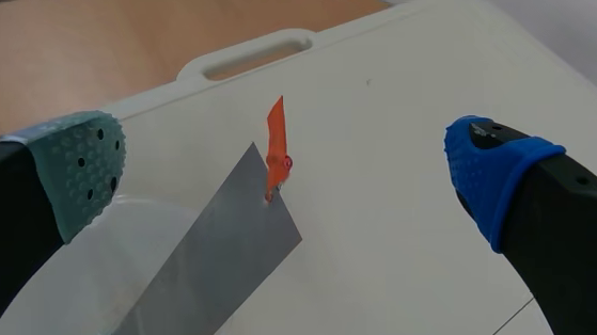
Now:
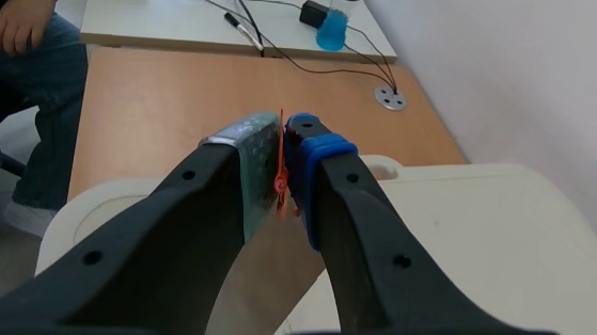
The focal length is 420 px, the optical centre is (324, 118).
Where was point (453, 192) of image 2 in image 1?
[378, 42]
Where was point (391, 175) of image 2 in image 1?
[304, 45]
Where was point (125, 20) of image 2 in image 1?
out of view
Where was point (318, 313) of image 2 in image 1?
hidden
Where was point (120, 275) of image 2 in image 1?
on the gripper
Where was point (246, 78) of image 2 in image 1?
[130, 1]
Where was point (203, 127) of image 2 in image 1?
[98, 70]
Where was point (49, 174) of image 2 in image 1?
out of view
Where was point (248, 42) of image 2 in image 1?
out of view
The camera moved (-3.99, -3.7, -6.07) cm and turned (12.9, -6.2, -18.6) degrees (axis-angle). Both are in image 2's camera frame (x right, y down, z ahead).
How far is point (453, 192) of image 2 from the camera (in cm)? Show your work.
Same point in image 1: (378, 42)
Lens distortion: small
Corrected for the turn = (378, 42) rotated by (-12.9, 6.2, 18.6) degrees = (430, 164)
Parallax in y = 164 - 192 = -28 px
Pixels from centre = 164 - 118 = 46 px
Depth = (focal length * move down - pixels from centre * move ahead) / parallax = (420 * (-3.7) - 46 * (-6.07)) / (-28) = (-1554 - (-279.22)) / (-28) = -1274.78 / (-28) = 45.5 cm
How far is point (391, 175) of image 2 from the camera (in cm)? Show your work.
Same point in image 1: (304, 45)
Lens distortion: small
Corrected for the turn = (304, 45) rotated by (-12.9, 6.2, 18.6) degrees = (358, 143)
Parallax in x = 358 - 391 = -33 px
Pixels from centre = 358 - 324 = 34 px
Depth = (focal length * move right - pixels from centre * move ahead) / parallax = (420 * (-3.99) - 34 * (-6.07)) / (-33) = (-1675.8 - (-206.38)) / (-33) = -1469.42 / (-33) = 44.5 cm
